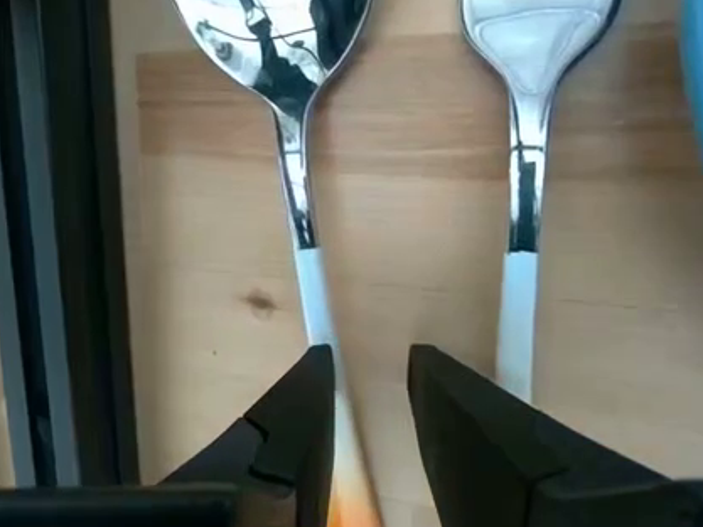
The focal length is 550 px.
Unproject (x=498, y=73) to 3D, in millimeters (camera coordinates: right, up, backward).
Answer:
(26, 33, -98)

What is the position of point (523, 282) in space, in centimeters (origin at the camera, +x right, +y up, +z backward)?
(3.0, -0.3, -9.9)

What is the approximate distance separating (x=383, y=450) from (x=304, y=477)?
58mm

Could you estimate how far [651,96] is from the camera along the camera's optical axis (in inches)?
3.59

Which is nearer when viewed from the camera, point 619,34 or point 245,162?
point 619,34

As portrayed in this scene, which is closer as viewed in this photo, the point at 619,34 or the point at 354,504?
the point at 619,34

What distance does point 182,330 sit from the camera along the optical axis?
0.420ft

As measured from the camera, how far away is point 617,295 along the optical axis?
98 mm

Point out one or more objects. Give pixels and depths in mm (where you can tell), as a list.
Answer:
- black frame rail [27,212]
- spoon [280,61]: 102 mm
- fork [525,61]: 91 mm

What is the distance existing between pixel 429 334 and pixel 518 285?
21 mm

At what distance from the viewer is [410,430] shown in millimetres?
115

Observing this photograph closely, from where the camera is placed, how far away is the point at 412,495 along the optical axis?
11.7cm

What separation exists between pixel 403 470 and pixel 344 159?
67mm

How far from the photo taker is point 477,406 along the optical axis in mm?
79

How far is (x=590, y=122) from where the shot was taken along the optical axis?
9.4 cm

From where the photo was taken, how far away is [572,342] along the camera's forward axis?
10.1 cm

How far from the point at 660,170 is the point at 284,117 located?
0.066 metres
